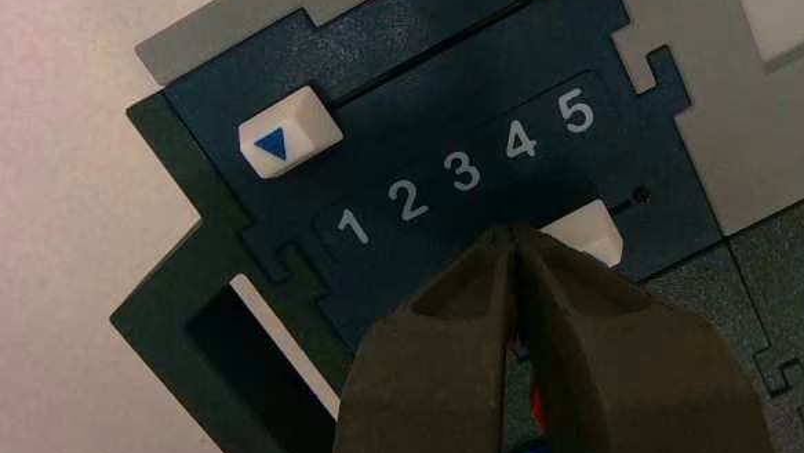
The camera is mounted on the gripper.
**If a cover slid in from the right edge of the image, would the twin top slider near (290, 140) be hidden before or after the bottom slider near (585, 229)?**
After

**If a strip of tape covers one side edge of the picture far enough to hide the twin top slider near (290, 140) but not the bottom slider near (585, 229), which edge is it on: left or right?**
Left

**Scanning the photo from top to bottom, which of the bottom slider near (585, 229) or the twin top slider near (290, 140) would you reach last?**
The bottom slider

